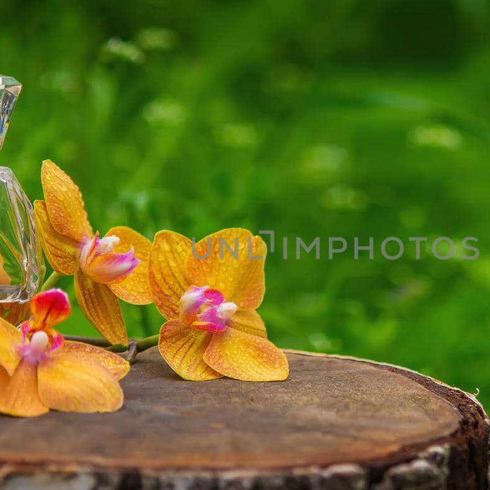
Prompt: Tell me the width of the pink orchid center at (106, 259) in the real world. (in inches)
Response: 0.6 in

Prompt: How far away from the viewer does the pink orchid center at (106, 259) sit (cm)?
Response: I'd say 44.6 cm.

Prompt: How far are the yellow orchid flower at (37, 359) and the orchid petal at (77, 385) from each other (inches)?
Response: About 0.7 in, straight-line.

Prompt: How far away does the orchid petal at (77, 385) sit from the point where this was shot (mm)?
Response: It's about 417 mm away.

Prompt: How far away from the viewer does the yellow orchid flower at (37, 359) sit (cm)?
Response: Approximately 42.6 cm.

